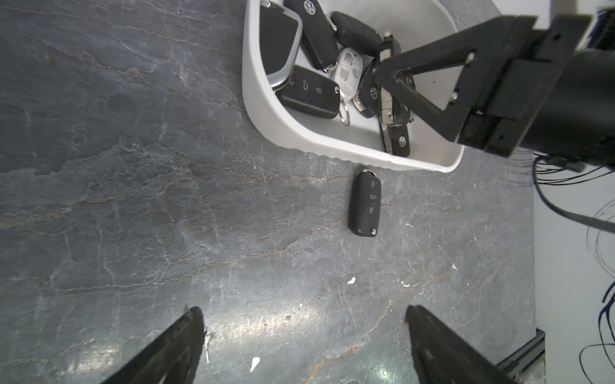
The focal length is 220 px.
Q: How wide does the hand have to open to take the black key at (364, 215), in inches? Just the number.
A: 1.3
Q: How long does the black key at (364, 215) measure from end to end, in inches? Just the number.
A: 2.7
